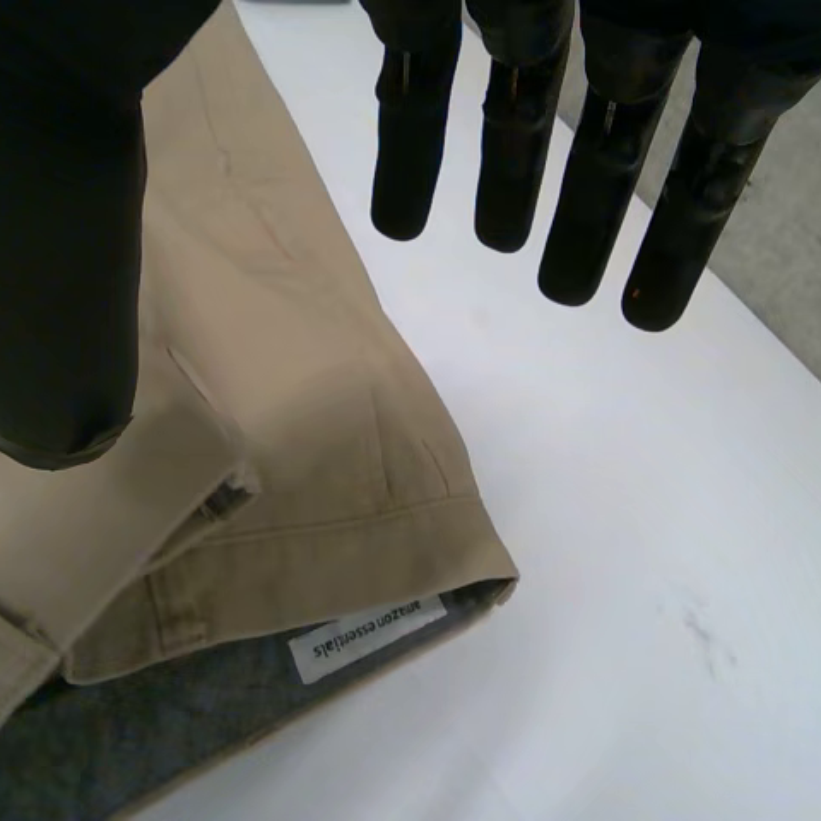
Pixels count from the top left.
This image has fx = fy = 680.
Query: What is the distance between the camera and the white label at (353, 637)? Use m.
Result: 0.262
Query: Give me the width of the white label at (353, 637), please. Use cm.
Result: 1.6
